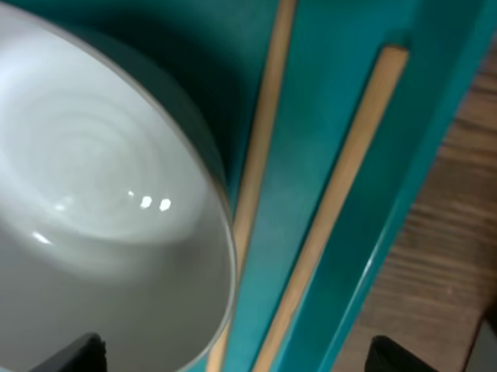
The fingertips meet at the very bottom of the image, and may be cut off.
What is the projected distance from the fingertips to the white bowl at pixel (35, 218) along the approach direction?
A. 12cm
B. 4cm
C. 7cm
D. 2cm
C
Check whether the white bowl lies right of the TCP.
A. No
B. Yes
A
